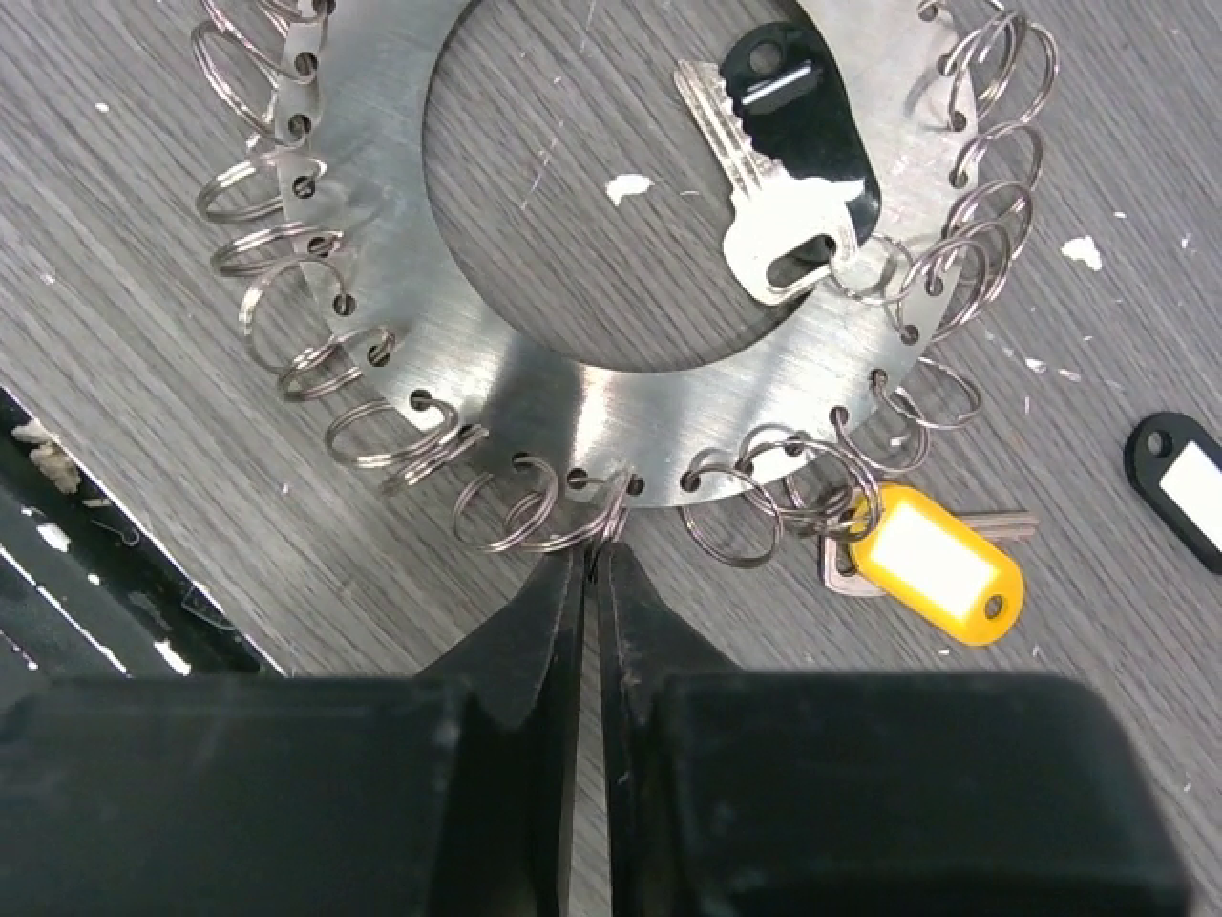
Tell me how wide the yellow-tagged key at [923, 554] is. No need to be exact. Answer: roughly 22 millimeters
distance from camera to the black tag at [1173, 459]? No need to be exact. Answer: roughly 173 millimeters
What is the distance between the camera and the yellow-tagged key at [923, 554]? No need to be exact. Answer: roughly 160 millimeters
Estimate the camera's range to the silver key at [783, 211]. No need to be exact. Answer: roughly 152 millimeters
